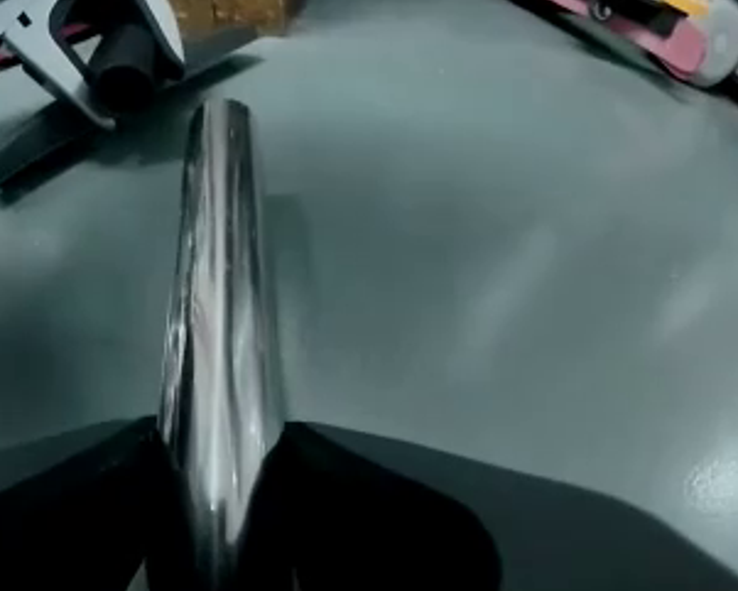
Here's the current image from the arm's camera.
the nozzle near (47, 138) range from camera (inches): 6.5
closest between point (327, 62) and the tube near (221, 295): tube near (221, 295)
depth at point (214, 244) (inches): 4.1
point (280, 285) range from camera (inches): 6.6
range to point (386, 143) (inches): 9.6
